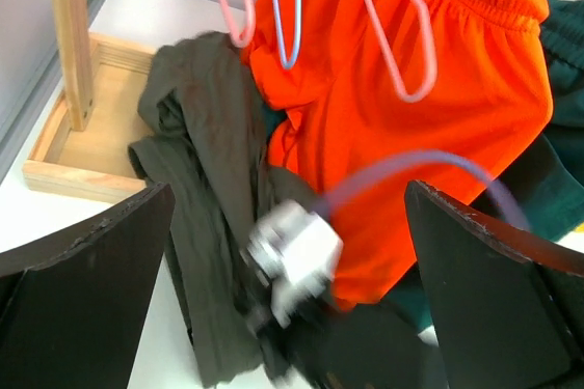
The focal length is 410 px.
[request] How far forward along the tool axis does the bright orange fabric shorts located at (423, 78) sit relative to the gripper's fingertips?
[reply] 17.9 centimetres ahead.
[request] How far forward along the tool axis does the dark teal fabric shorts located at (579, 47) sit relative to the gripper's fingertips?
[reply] 18.2 centimetres ahead.
